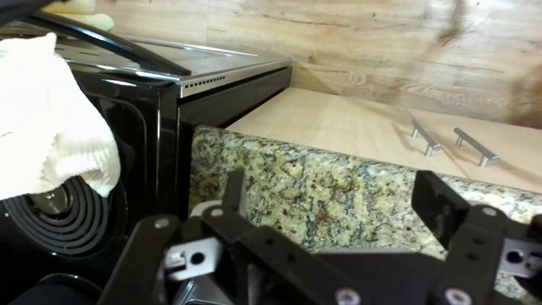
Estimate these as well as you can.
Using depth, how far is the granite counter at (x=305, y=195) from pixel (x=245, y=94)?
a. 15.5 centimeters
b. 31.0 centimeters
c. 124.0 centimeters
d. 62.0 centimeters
b
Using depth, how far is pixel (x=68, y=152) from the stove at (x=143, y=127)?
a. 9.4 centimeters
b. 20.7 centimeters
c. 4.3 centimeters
a
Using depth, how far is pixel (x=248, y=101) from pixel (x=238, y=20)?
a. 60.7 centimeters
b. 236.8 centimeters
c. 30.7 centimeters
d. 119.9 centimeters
a
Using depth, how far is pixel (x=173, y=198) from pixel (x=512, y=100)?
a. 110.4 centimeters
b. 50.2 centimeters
a
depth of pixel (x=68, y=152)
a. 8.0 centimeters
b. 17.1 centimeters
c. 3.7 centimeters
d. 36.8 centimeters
d
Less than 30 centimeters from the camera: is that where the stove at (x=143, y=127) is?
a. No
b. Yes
a
